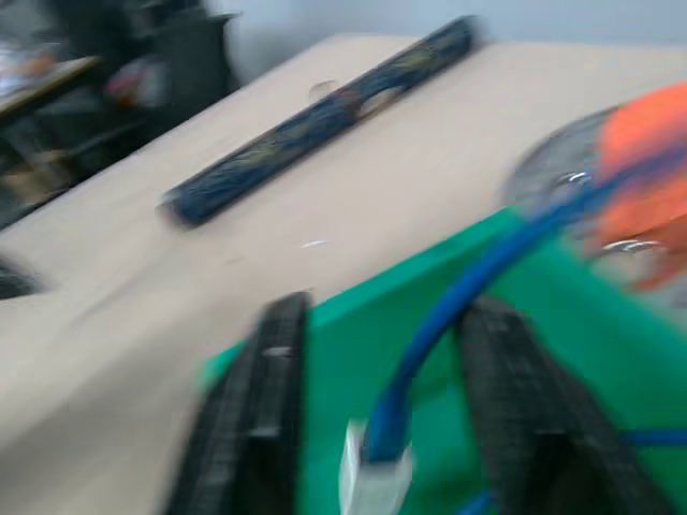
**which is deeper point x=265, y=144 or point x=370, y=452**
The farther one is point x=265, y=144.

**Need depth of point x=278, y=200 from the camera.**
Looks like 41.1 cm.

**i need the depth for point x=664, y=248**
About 17.7 cm.

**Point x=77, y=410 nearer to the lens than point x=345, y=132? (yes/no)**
yes

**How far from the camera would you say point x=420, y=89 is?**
Around 48.1 cm.

